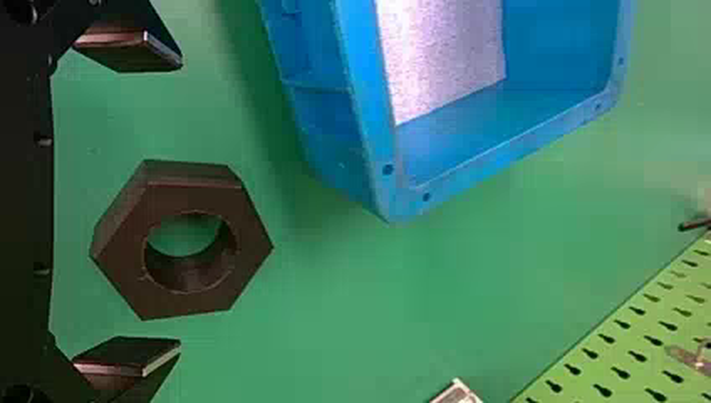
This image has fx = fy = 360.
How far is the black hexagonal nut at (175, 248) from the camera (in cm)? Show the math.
Actual size ≈ 9.4 cm
Endpoints: (132, 307), (232, 172)
Size in pixels = sqrt((232 - 132)^2 + (307 - 172)^2) = 168 px
Depth = focal length * actual size / size in pixels = 360 * 9.4 / 168 = 20.1 cm
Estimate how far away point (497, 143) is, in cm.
23.4
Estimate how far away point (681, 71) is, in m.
0.528
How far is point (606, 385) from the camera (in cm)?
57.9
